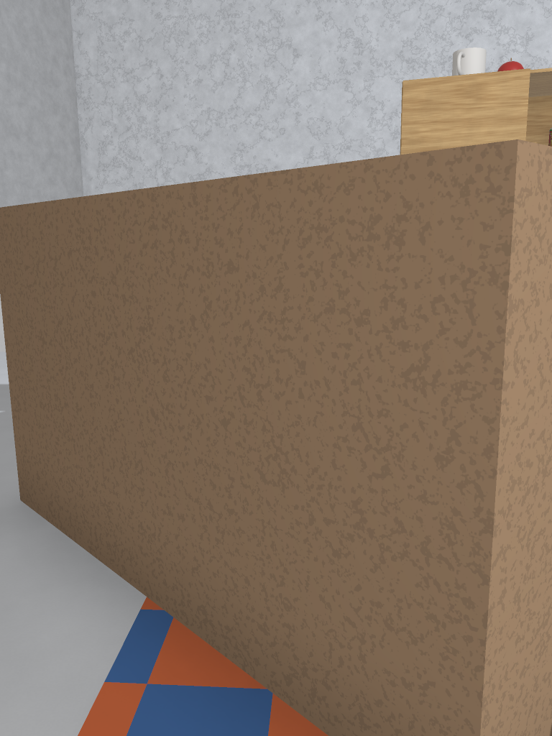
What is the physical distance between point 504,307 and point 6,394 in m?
0.607

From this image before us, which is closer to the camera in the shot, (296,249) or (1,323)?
(296,249)

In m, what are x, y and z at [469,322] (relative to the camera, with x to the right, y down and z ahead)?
(0.043, -0.010, 0.138)

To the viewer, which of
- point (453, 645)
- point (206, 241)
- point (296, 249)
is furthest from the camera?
point (206, 241)

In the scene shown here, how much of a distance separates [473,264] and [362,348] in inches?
1.48

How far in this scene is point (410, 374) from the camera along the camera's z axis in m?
0.151

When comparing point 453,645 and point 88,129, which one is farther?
point 88,129

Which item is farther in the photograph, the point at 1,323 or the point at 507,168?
the point at 1,323

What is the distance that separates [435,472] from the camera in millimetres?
150

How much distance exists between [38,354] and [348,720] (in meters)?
0.227

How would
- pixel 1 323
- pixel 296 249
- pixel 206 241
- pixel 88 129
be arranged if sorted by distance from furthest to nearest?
pixel 88 129
pixel 1 323
pixel 206 241
pixel 296 249

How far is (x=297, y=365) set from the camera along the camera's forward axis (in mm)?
180

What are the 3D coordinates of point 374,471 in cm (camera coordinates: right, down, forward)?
(2.6, 2.7, 16.4)

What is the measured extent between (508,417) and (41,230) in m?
0.240

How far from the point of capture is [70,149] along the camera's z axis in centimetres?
374.8

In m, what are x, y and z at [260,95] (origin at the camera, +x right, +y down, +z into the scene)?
(-0.084, -1.486, 3.393)

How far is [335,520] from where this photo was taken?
0.178m

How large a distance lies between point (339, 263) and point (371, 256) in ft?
0.036

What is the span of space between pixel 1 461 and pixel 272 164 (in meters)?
3.234

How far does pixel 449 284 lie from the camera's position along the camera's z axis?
0.459 ft

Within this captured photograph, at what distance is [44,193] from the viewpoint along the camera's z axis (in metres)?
3.560

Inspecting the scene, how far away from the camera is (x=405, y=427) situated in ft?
0.507

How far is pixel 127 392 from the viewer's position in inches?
10.12
